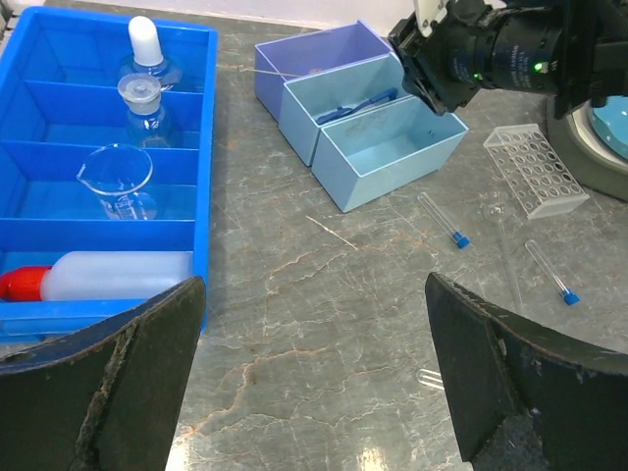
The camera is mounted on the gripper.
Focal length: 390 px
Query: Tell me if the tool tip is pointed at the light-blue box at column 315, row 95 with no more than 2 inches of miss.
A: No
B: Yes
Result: A: No
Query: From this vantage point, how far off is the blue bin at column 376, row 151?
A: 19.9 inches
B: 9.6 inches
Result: A: 19.9 inches
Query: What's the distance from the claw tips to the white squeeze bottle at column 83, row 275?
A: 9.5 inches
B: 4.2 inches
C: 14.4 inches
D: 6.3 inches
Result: A: 9.5 inches
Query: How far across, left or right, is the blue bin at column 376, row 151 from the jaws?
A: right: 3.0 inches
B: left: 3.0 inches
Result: A: right: 3.0 inches
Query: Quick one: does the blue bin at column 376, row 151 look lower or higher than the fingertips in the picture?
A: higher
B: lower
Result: A: higher
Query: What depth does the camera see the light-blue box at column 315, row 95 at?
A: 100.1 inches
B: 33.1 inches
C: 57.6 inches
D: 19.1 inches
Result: D: 19.1 inches
